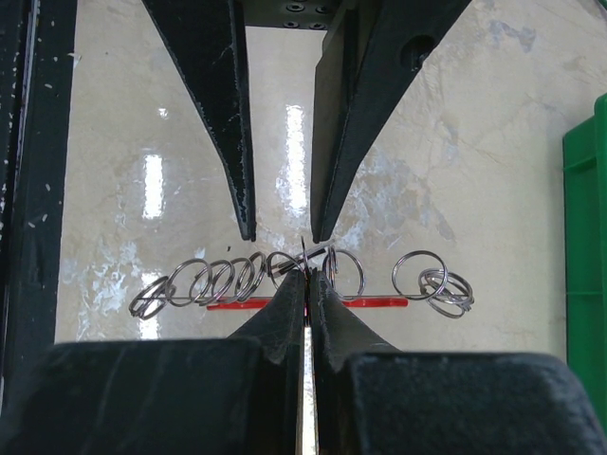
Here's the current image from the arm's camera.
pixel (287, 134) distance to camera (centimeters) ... 34.1
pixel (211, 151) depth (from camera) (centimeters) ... 32.6
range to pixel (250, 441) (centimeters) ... 3.8
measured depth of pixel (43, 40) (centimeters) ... 32.1
